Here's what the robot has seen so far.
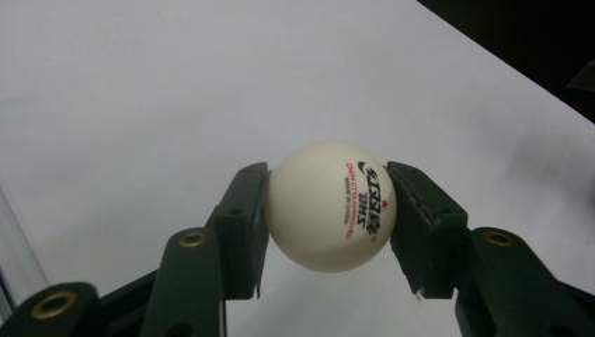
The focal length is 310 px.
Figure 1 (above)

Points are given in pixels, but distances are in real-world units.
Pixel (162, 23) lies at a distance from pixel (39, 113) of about 14 centimetres.
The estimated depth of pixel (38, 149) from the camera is 18 centimetres.
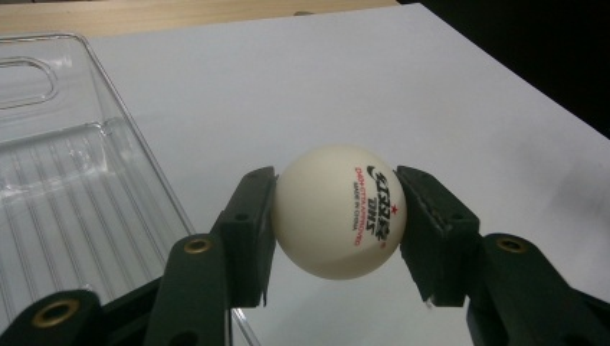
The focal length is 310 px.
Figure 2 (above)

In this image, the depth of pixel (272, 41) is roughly 37 centimetres.
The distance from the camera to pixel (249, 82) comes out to 31 centimetres.
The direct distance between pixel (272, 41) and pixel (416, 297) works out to 31 centimetres.
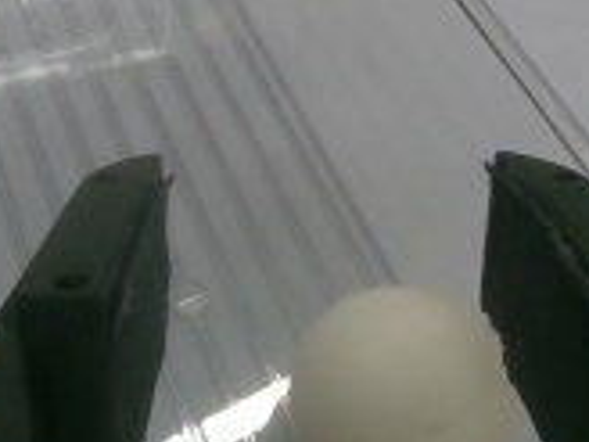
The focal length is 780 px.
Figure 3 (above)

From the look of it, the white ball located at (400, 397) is 12 centimetres from the camera.
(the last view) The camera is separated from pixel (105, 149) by 19 centimetres.
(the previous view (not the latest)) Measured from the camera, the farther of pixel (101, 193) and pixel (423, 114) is pixel (423, 114).
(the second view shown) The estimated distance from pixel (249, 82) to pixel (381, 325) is 24 centimetres.
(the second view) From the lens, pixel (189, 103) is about 28 centimetres away.
